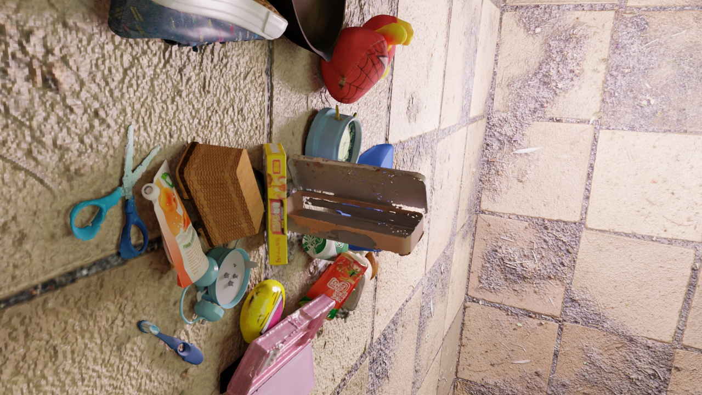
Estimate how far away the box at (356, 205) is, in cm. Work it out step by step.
Opposite edges: (286, 198), (424, 219)
Actual size ≈ 19.8 cm
Size in pixels = √((424 - 286)² + (219 - 198)²) = 140 px
Focal length ≈ 500 px
Distance = focal length × actual size / size in pixels = 500 × 19.8 / 140 = 70.7 cm
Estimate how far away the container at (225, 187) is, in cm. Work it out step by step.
Opposite edges: (193, 141), (225, 243)
Actual size ≈ 11.9 cm
Size in pixels = √((225 - 193)² + (243 - 141)²) = 107 px
Distance = focal length × actual size / size in pixels = 500 × 11.9 / 107 = 55.6 cm
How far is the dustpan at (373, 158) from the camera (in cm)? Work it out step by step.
Opposite edges: (377, 144), (365, 250)
Actual size ≈ 21.4 cm
Size in pixels = √((377 - 365)² + (250 - 144)²) = 107 px
Distance = focal length × actual size / size in pixels = 500 × 21.4 / 107 = 100.0 cm
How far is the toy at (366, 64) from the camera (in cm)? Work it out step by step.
Opposite edges: (396, 17), (333, 98)
Actual size ≈ 16.9 cm
Size in pixels = √((396 - 333)² + (98 - 17)²) = 103 px
Distance = focal length × actual size / size in pixels = 500 × 16.9 / 103 = 82.0 cm
